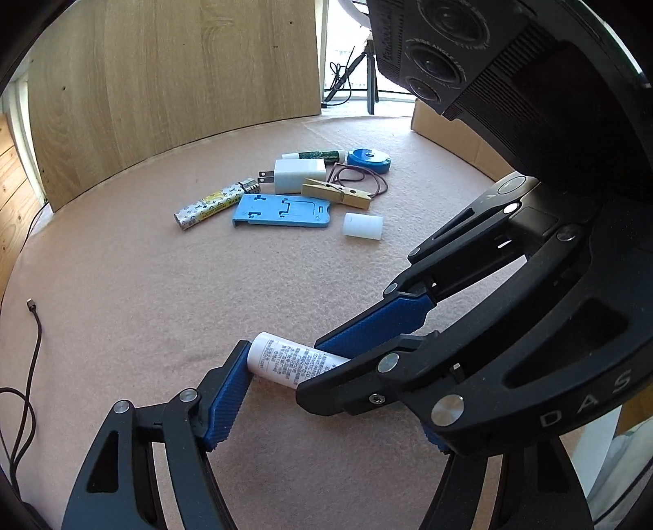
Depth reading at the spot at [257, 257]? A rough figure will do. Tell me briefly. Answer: Approximately 17 cm.
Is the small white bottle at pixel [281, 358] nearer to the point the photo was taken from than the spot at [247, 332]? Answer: Yes.
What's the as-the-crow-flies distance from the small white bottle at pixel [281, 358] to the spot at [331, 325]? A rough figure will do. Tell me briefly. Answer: approx 5 cm
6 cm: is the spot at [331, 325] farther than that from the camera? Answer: Yes.
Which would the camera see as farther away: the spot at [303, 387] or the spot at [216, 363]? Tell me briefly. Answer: I think the spot at [216, 363].
